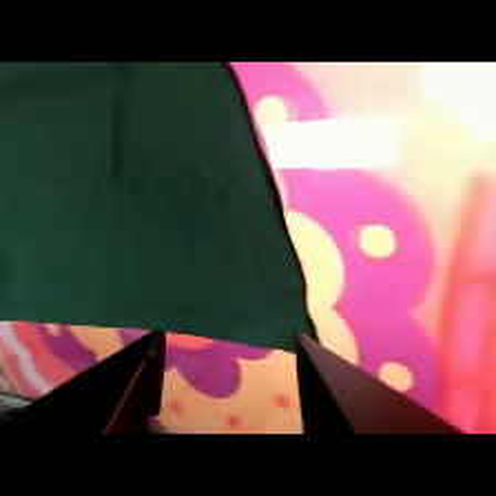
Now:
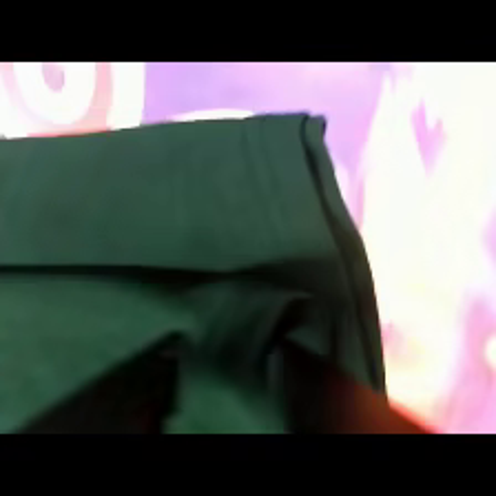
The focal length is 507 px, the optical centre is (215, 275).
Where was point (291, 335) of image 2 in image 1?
moved
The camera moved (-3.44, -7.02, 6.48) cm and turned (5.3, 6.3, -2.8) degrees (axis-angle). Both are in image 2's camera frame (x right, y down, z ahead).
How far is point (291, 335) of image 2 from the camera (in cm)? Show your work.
Match in image 1: it moved, so can't triangulate
Estimated depth ≈ 18.5 cm
